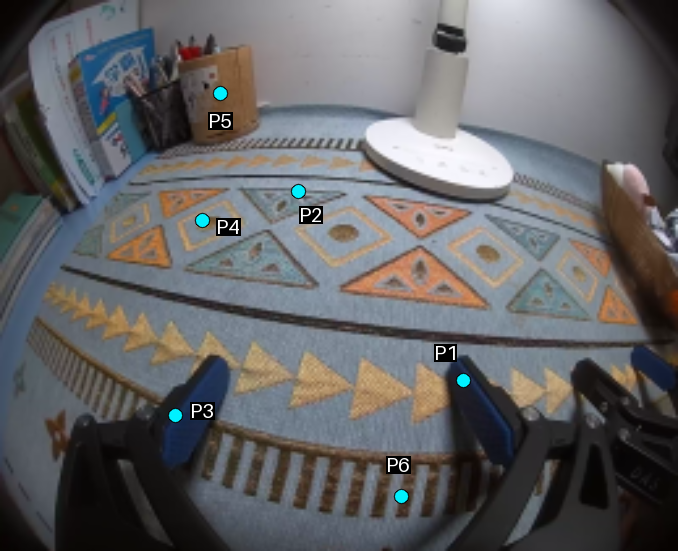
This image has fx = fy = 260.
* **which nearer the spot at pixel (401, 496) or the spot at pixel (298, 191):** The spot at pixel (401, 496).
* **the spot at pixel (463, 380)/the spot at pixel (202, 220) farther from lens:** The spot at pixel (202, 220).
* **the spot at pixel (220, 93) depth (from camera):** 0.214m.
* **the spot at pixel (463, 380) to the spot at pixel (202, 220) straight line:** 0.195m.
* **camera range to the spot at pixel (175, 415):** 0.062m.
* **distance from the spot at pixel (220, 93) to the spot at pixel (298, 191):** 0.173m.
